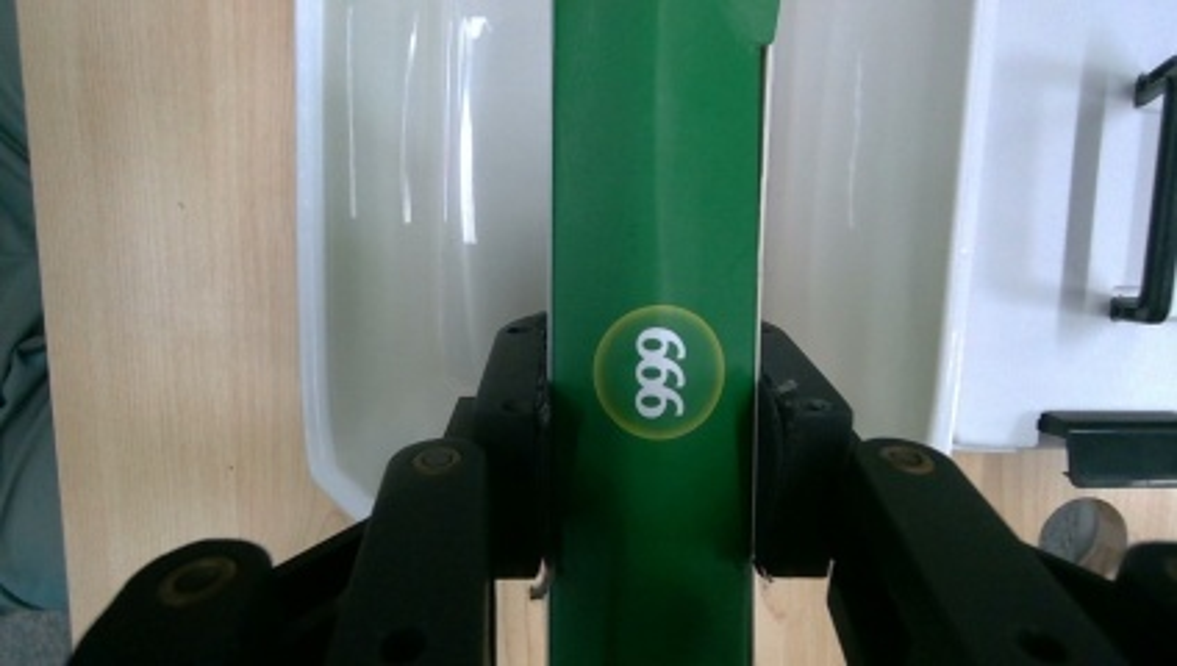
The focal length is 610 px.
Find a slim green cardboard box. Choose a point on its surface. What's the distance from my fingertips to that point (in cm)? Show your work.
Where the fingertips would meet: pixel (635, 367), depth ~ 11.2 cm
Slim green cardboard box: pixel (659, 59), depth ~ 7.8 cm
Forward = object depth - fingertip depth = 7.8 - 11.2 = -3.4 cm
Right of the fingertips ~ 0.0 cm
Down from the fingertips ~ -4.2 cm
Total distance = sqrt(forward**2 + right**2 + down**2) = sqrt((-3.4)**2 + 0.0**2 + (-4.2)**2) = 5.4 cm
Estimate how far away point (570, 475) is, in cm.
8.4
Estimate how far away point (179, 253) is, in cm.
27.3
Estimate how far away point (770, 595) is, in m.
0.31
